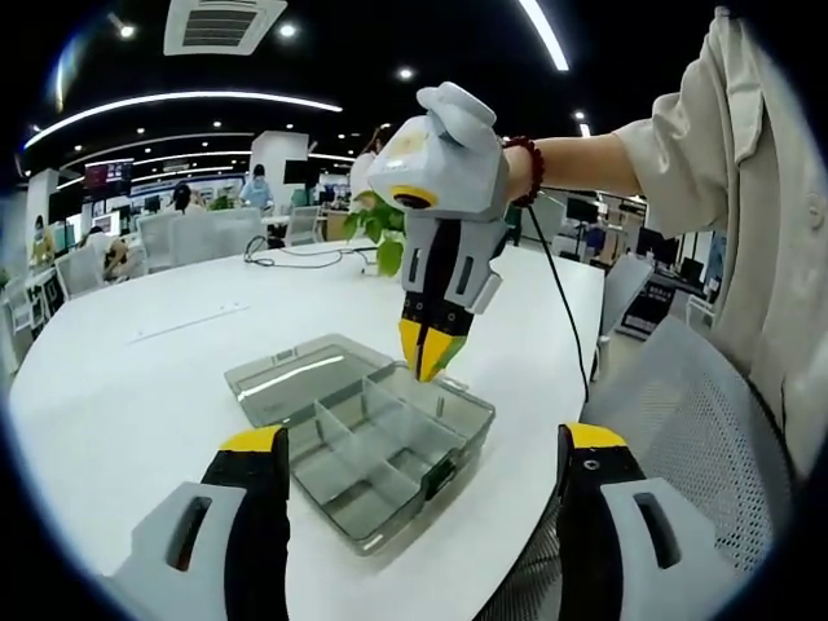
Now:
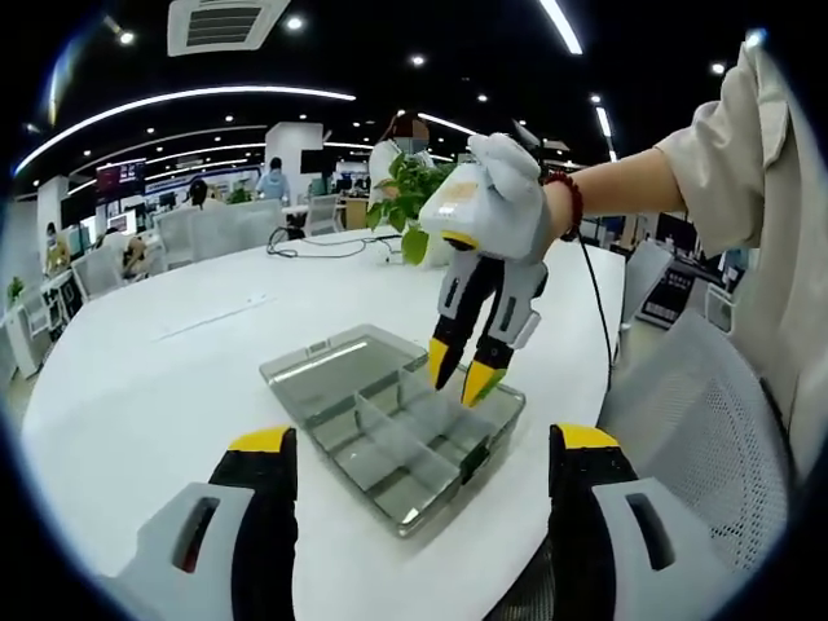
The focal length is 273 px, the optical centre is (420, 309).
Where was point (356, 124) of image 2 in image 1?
[341, 136]
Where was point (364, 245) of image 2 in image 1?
[340, 256]
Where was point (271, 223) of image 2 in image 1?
[251, 231]
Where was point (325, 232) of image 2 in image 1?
[304, 243]
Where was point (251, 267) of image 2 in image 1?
[228, 274]
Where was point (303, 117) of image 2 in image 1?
[289, 126]
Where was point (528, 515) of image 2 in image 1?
[499, 533]
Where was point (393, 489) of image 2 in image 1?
[353, 504]
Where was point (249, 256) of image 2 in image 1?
[227, 263]
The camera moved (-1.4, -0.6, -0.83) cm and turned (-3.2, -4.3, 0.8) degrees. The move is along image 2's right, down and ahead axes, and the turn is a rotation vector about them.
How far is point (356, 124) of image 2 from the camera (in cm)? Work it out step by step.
Match in image 1: (341, 136)
Lens distortion: too large to triangulate
Estimated depth: about 485.5 cm
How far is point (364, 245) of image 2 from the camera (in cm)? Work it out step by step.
Match in image 1: (340, 256)
Lens distortion: small
Corrected for the turn = (340, 256) rotated by (3.2, 4.3, -0.8) degrees = (360, 242)
Disparity in x = 360 - 364 = -4 px, too small to triangulate
Estimated depth: about 98.0 cm
